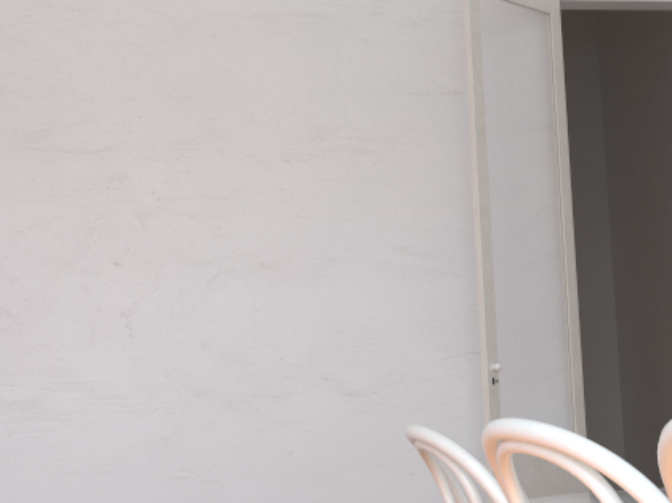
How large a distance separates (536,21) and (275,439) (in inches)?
57.2

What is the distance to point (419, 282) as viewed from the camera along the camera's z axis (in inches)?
165

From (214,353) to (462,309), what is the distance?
73 centimetres

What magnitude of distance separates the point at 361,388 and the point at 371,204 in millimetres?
539

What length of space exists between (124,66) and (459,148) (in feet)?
3.31

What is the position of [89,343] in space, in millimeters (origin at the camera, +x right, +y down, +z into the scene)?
(-686, 255, 4076)

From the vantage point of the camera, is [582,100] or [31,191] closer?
[31,191]

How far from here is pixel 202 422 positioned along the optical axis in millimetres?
4076

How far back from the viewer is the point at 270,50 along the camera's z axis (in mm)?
4227

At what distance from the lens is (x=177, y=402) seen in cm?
408

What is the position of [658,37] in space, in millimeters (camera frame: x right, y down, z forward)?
(1327, -882, 5744)

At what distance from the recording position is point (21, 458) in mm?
4020

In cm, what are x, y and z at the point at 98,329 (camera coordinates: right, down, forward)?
(-66, 22, 408)

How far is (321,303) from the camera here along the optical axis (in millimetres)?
4145

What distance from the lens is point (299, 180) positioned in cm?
419

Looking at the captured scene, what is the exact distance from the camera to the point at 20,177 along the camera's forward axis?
4119 mm

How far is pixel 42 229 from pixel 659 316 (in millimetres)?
2794

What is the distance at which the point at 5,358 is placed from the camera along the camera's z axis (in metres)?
4.05

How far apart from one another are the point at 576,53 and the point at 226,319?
3.11m

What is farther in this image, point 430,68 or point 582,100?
point 582,100

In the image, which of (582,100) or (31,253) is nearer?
(31,253)
